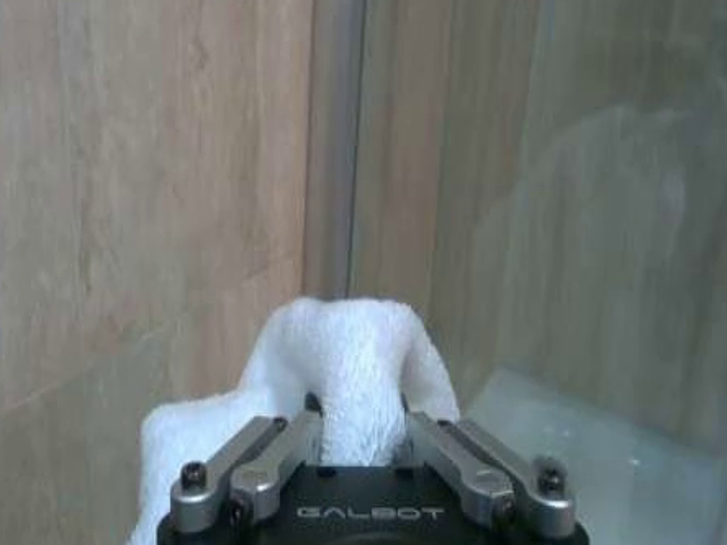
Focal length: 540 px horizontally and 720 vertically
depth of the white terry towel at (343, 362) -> 16.0 centimeters or so.
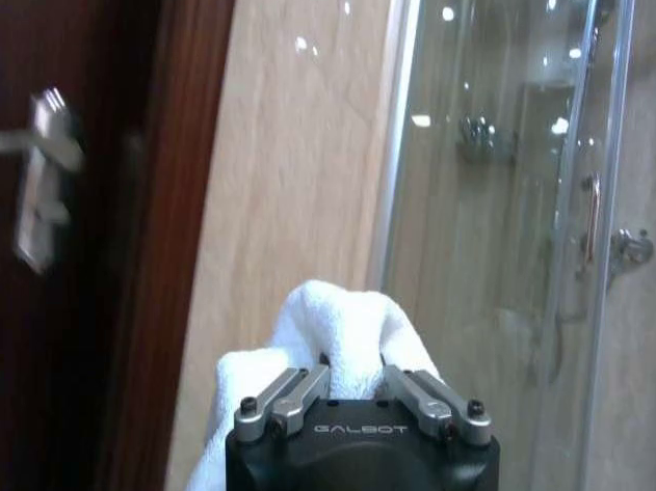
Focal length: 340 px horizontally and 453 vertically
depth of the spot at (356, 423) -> 11.9 centimeters or so.
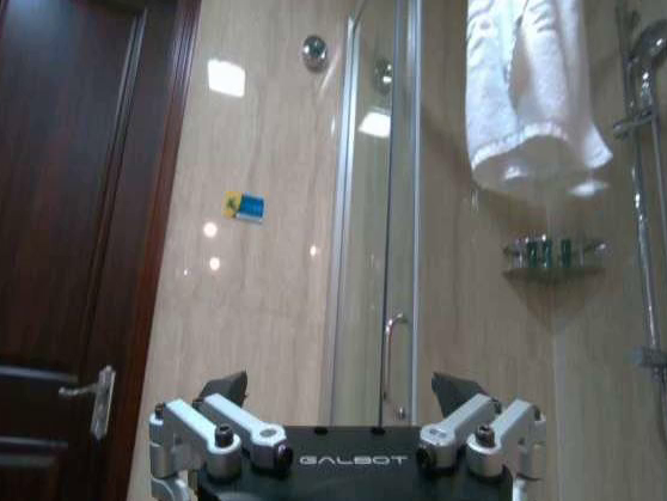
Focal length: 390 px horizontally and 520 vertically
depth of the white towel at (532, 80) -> 51.9 centimeters or so.
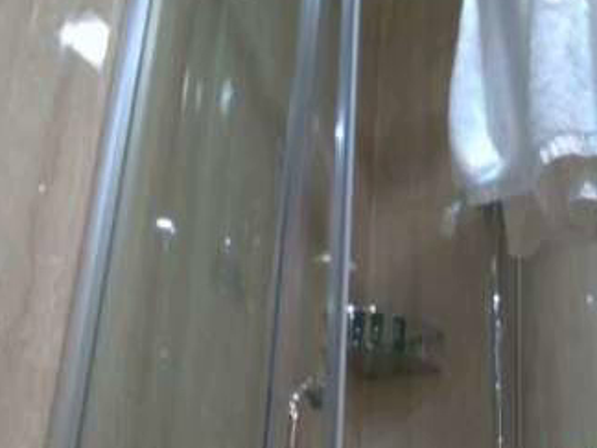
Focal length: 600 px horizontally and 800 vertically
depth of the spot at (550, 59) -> 57.9 centimeters or so.
